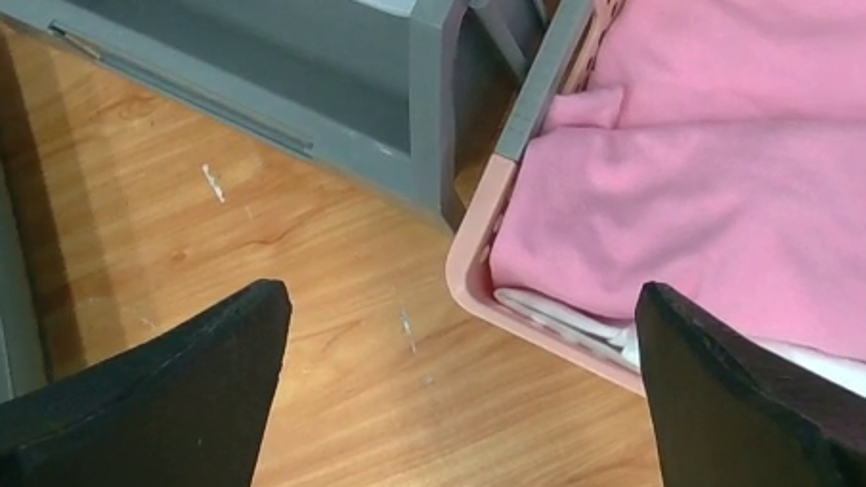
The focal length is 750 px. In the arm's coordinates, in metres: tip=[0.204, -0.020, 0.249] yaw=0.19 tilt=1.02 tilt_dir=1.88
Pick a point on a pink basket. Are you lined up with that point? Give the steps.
Pink basket: at (801, 130)
Where the gripper would land if lowered vertically: (556, 301)
Gap right in the image ≈ 0.102 m
Gap up in the image ≈ 0.068 m
Image right, in the arm's axes = (cos(yaw), sin(yaw)) = (cos(0.19), sin(0.19)) = (0.982, 0.189)
Image up, in the arm's axes = (-sin(yaw), cos(yaw)) = (-0.189, 0.982)
Move = gap right × image right + gap up × image up = 0.102 × (0.982, 0.189) + 0.068 × (-0.189, 0.982) = (0.087, 0.086) m
New position = tip + move = (0.204, -0.020) + (0.087, 0.086) = (0.291, 0.066) m
Distance to move = √(0.087² + 0.086²) = 0.122 m
Lined up (within 0.02 m)? 0.122 ≥ 0.02, so no
